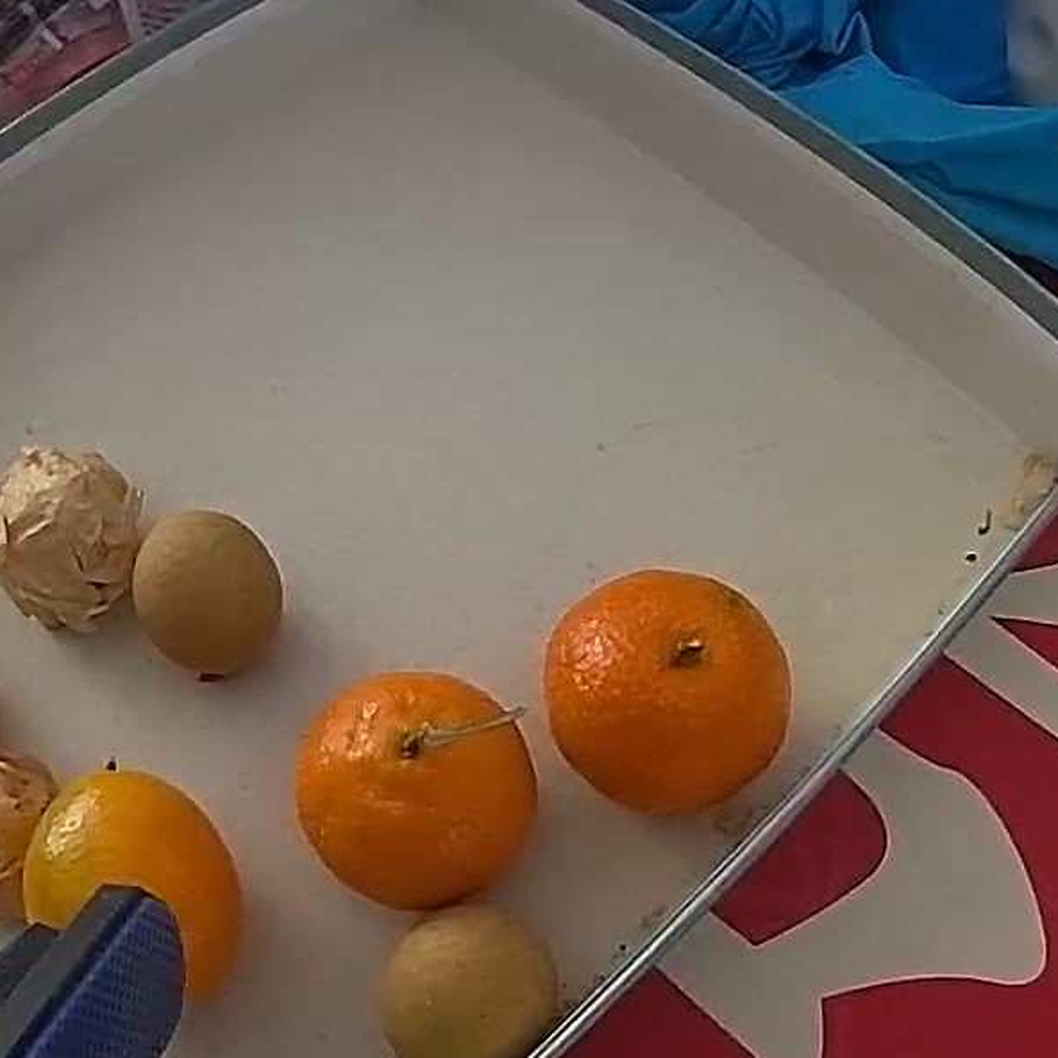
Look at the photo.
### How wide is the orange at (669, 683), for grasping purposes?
3.6 cm

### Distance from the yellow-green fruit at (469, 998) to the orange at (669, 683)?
5.2 cm

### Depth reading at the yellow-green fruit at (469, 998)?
14.2 cm

